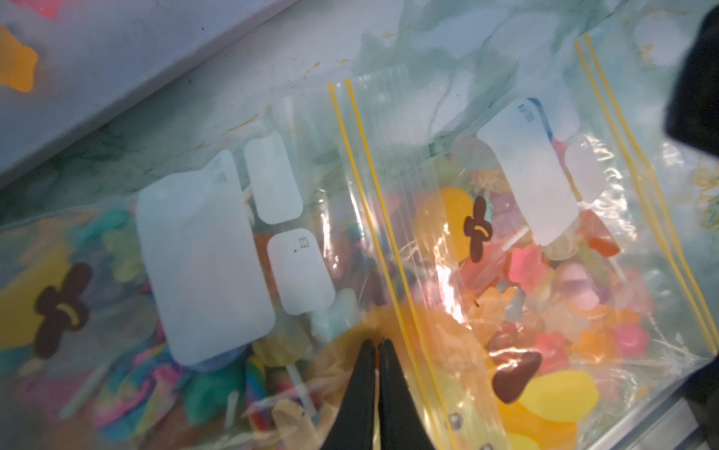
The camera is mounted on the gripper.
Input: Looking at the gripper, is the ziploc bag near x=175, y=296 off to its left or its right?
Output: left
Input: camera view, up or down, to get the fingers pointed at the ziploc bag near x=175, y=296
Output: up
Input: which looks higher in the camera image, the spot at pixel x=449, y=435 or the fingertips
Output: the fingertips
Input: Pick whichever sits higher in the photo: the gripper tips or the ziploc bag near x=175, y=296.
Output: the ziploc bag near x=175, y=296
